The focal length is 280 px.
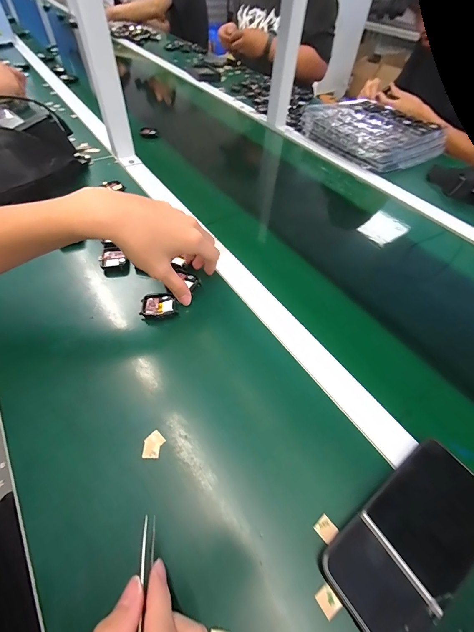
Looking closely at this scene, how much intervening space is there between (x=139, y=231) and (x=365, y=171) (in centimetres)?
60.6

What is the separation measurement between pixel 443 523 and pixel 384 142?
71.8 cm

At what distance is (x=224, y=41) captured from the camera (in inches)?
44.45

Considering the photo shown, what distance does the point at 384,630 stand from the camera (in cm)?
23.1

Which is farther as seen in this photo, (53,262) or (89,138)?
(89,138)

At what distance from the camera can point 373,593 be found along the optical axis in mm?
227

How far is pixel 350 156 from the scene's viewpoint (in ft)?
2.256

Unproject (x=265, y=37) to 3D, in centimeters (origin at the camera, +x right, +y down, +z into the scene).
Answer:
(10.8, -106.6, 109.1)

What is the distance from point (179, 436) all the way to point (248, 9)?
1.611m

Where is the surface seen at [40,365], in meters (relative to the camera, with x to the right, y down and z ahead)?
(-0.226, 0.057, 0.328)

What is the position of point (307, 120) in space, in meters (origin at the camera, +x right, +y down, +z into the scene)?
(0.184, -0.510, 0.742)

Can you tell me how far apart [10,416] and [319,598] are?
32.6 cm

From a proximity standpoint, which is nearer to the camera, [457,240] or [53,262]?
[53,262]

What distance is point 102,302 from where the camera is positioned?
38.4 centimetres

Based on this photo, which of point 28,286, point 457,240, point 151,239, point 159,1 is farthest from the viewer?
point 159,1

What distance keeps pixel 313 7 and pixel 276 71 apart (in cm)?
52.5

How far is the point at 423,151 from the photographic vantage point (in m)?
0.698

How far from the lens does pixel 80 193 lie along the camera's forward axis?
285mm

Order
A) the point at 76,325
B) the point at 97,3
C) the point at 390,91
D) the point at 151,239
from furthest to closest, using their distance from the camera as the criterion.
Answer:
the point at 390,91
the point at 97,3
the point at 76,325
the point at 151,239

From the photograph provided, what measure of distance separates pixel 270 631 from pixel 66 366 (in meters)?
0.309

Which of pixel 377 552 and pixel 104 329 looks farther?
pixel 104 329

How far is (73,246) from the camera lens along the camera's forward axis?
456mm

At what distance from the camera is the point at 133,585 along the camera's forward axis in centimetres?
18.9
